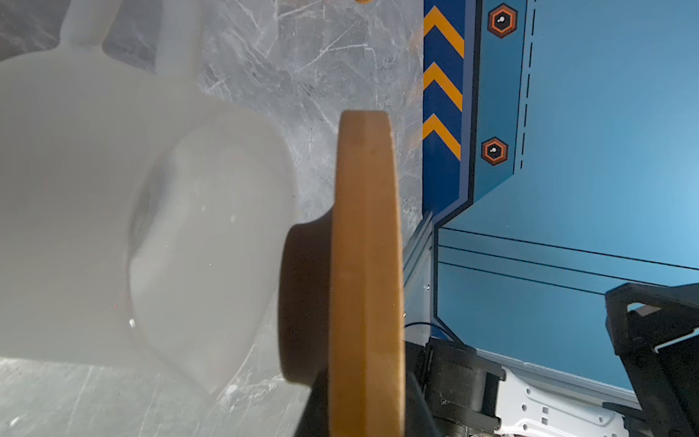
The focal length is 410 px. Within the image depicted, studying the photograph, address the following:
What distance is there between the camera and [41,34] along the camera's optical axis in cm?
14.6

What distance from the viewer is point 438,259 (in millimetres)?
811

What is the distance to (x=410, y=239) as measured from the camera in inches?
26.13

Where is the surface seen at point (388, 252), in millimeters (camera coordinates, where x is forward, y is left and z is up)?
(72, -7, -5)

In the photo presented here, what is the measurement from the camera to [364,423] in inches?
2.71

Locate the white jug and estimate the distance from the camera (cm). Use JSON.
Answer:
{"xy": [49, 197], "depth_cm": 10.8}

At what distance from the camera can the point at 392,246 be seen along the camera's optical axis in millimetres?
73

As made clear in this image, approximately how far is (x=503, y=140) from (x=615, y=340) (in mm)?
452

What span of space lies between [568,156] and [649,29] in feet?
0.645

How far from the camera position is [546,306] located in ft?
2.475

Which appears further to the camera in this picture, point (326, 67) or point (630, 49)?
point (630, 49)

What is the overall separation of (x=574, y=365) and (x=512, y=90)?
49.4cm

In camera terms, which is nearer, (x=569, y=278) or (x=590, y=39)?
(x=590, y=39)

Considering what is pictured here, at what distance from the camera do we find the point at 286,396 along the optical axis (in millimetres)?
360

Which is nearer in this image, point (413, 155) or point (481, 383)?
point (481, 383)

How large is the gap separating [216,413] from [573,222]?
611mm

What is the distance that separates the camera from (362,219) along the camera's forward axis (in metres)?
0.074

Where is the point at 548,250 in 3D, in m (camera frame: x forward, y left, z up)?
(0.707, -0.347, -0.047)
